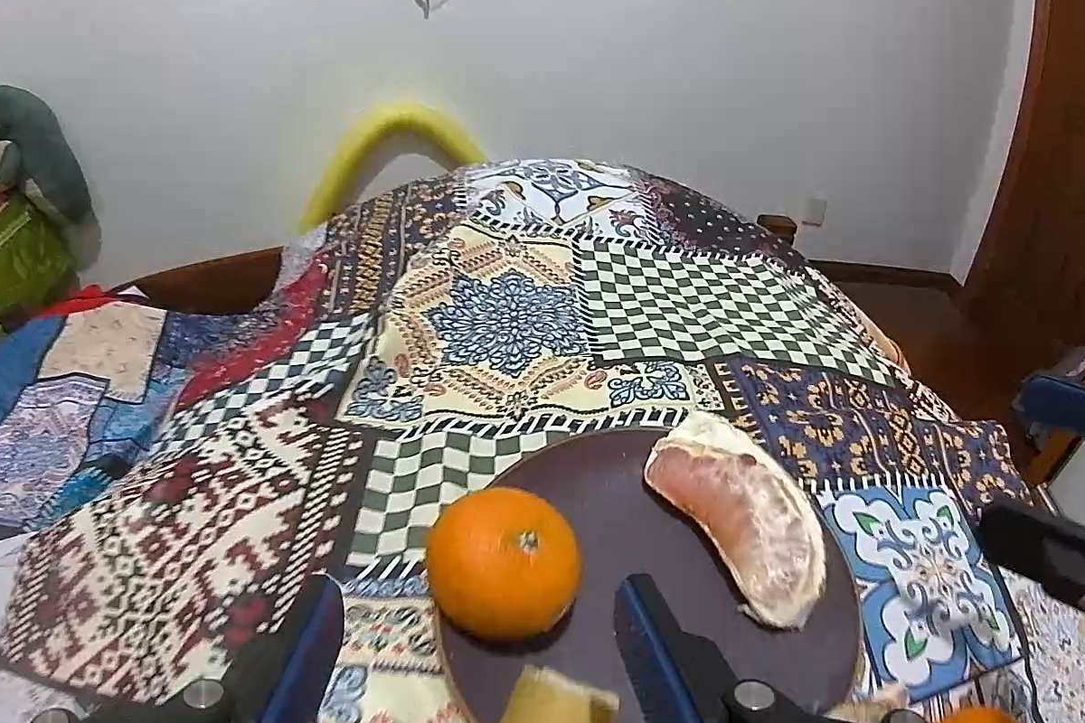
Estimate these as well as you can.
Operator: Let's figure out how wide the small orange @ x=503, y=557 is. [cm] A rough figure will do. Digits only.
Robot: 6
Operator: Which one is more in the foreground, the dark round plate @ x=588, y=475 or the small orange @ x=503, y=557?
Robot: small orange
